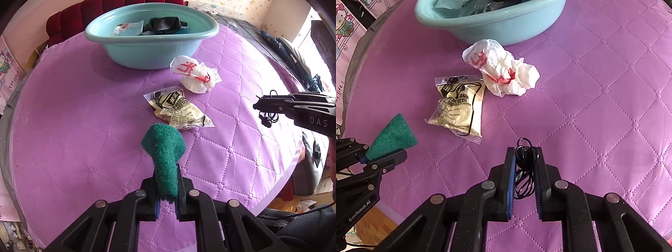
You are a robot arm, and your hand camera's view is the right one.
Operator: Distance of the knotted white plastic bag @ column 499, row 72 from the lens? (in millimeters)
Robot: 182 millimeters.
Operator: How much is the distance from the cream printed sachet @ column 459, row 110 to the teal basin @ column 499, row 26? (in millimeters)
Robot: 112 millimeters.
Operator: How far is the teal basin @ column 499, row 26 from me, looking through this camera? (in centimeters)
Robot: 17.7 centimeters.
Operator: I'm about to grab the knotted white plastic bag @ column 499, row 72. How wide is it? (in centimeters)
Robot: 4.9 centimeters.
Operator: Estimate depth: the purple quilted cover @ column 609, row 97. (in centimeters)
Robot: 19.0 centimeters.
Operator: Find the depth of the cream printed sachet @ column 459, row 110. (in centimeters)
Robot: 19.4 centimeters.
